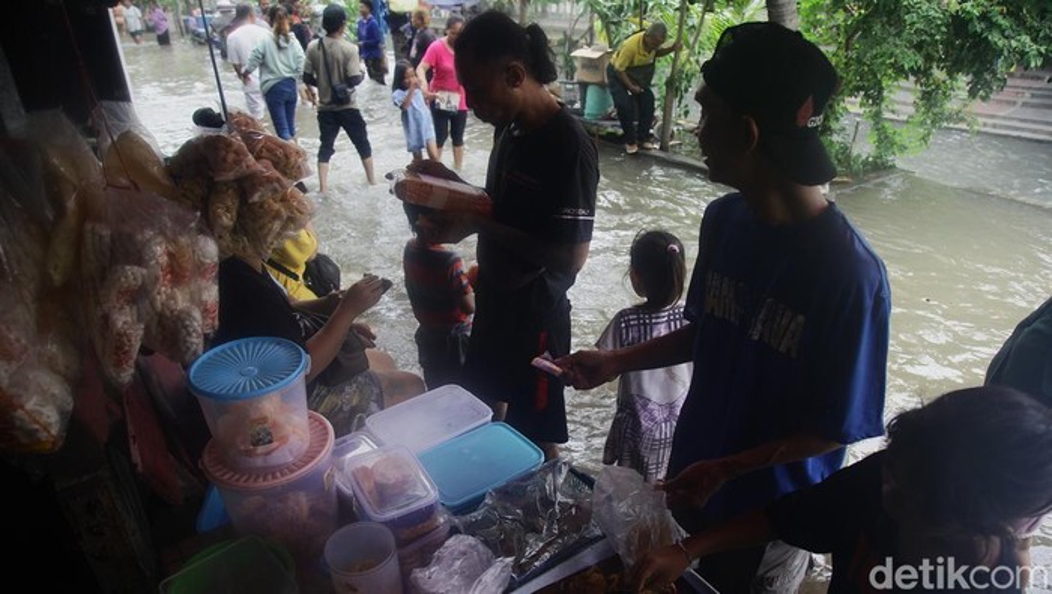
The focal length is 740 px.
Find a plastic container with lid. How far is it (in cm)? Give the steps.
Position in the image: (283, 497)
Edge pixels: (202, 468), (335, 515)
Apparent span = √((335 - 202)² + (515 - 468)²) = 141 px
Physical span ≈ 21.9 cm
Depth = focal length · physical span / apparent span = 740 · 21.9 / 141 = 114.9 cm
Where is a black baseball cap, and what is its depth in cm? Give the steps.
Position in the image: (777, 93)
Edge pixels: (738, 24), (828, 181)
Apparent span = √((828 - 738)² + (181 - 24)²) = 181 px
Physical span ≈ 28.0 cm
Depth = focal length · physical span / apparent span = 740 · 28.0 / 181 = 114.5 cm
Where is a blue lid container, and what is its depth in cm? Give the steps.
Position in the image: (254, 400)
Edge pixels: (238, 340), (272, 468)
Apparent span = √((272 - 238)² + (468 - 340)²) = 132 px
Physical span ≈ 19.6 cm
Depth = focal length · physical span / apparent span = 740 · 19.6 / 132 = 109.9 cm
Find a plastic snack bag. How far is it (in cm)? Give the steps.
Position in the image: (631, 513)
Edge pixels: (601, 471), (657, 546)
Apparent span = √((657 - 601)² + (546 - 471)²) = 94 px
Physical span ≈ 15.2 cm
Depth = focal length · physical span / apparent span = 740 · 15.2 / 94 = 119.7 cm
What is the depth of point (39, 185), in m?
0.960
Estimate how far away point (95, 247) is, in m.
0.923
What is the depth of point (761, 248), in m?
1.251
